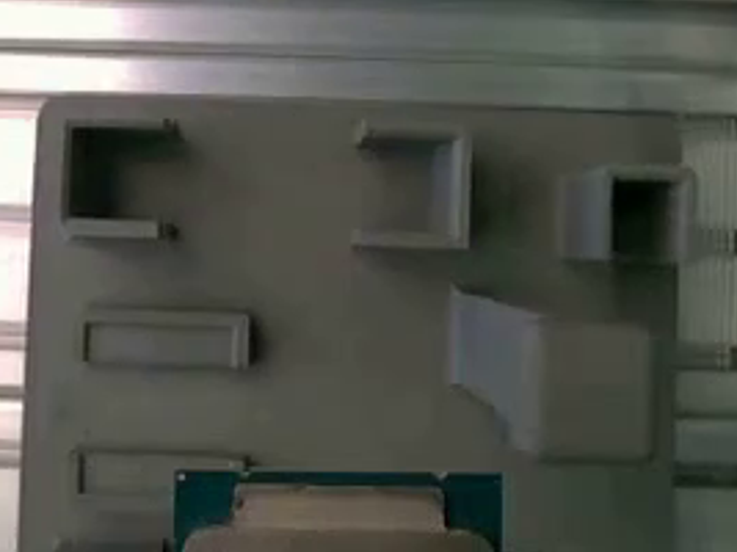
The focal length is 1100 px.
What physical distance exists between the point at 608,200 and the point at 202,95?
13.9 centimetres

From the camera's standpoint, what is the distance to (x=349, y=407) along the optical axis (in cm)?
37.3

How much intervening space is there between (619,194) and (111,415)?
0.181 m

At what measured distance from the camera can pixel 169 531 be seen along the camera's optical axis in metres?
0.368

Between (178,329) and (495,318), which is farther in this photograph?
(178,329)

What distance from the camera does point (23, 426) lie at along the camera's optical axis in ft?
1.194

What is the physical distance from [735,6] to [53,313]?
258 millimetres

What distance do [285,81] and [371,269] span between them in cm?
7.1

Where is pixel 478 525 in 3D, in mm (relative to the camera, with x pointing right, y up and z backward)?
(16, -37, -168)

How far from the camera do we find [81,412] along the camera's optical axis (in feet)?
1.196

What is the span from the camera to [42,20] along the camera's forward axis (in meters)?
0.366

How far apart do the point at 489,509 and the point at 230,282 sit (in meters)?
0.210

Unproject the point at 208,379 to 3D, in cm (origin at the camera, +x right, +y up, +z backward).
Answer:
(-5.4, -3.4, -36.8)

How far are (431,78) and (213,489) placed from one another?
0.237 meters

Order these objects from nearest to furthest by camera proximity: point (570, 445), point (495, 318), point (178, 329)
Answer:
point (570, 445)
point (495, 318)
point (178, 329)

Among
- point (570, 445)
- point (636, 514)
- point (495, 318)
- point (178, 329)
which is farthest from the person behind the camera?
point (636, 514)

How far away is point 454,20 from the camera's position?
378 millimetres

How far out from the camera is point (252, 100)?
0.367 meters

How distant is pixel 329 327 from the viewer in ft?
1.217

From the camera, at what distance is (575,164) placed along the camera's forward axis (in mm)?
377

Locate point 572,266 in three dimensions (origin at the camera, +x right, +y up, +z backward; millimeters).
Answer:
(68, 4, -378)

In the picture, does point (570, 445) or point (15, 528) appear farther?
point (15, 528)
